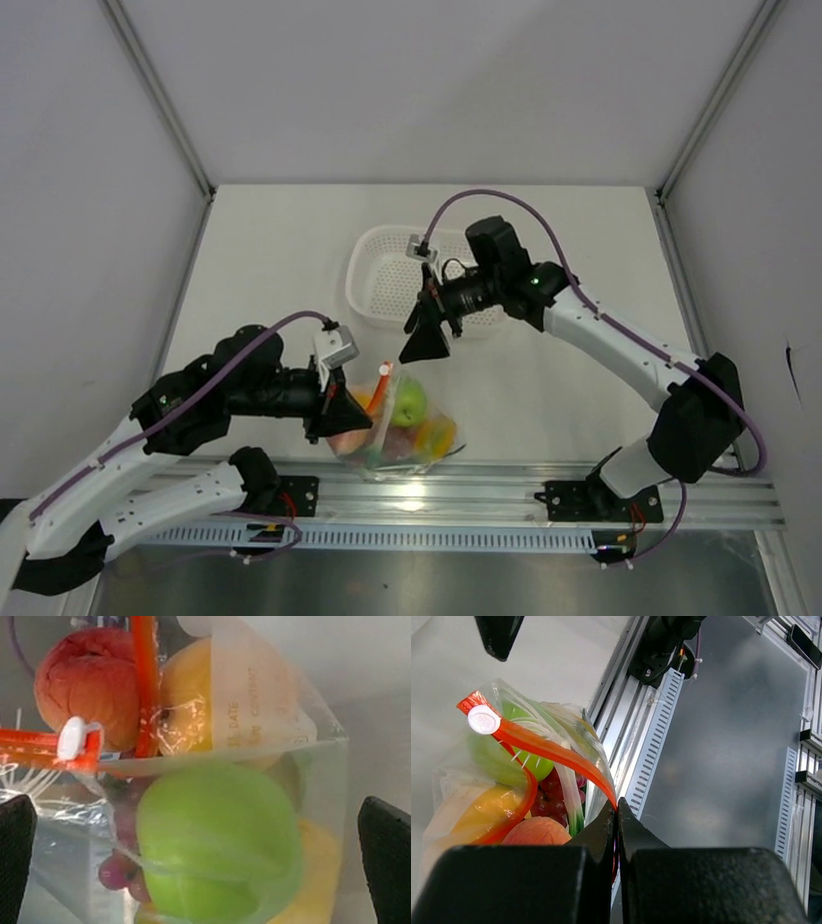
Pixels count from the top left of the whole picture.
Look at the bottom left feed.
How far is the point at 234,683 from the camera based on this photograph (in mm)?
263

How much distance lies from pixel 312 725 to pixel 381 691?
0.124 m

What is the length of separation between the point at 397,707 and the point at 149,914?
0.735 ft

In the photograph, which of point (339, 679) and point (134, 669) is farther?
point (339, 679)

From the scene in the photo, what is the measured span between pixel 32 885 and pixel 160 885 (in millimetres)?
336

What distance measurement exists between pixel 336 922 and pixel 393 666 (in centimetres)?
17.6

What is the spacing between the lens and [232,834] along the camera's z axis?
8.88 inches

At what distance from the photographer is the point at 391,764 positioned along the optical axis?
362 millimetres

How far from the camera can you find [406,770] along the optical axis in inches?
14.00

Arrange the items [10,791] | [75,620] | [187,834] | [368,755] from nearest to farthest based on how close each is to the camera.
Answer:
[10,791] < [187,834] < [75,620] < [368,755]

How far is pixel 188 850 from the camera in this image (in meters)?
0.221

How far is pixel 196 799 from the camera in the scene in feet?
0.734

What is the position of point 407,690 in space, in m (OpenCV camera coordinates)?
(0.135, -0.053, 0.365)

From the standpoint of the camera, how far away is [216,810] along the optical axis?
225 millimetres

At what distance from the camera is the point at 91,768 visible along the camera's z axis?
0.597 feet

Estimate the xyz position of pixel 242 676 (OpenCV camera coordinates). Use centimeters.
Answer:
(1.8, -4.6, 26.5)

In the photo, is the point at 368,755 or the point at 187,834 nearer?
the point at 187,834

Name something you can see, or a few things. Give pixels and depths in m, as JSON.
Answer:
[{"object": "green apple", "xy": [219, 840], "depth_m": 0.223}]
